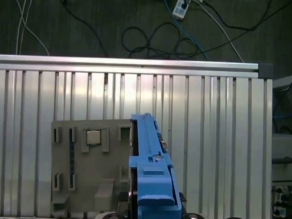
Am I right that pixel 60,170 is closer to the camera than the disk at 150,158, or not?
No
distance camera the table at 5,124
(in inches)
About 20.7 in
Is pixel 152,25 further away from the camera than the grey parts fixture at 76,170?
Yes
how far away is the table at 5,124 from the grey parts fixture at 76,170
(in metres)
About 0.205 m
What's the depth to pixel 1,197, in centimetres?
About 51.6 cm
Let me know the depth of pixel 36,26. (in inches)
About 54.2 in
